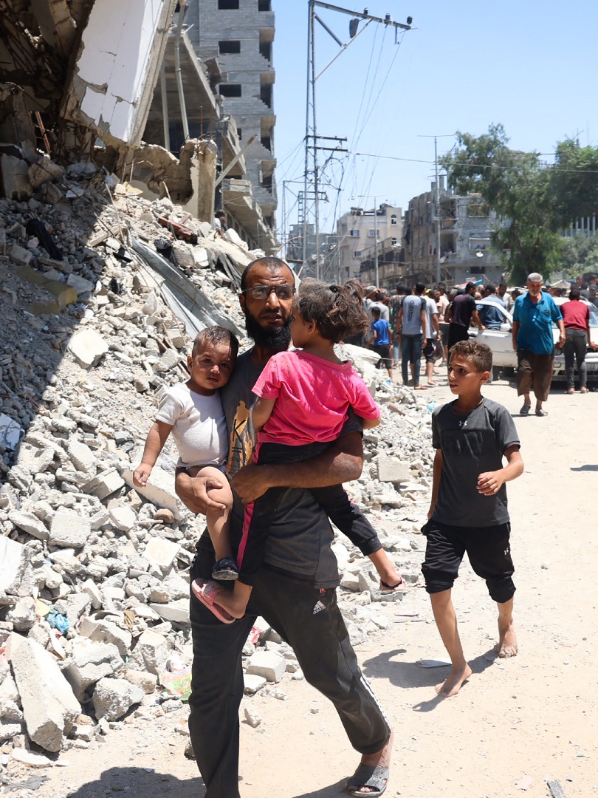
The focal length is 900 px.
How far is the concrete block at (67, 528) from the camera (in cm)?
466.0
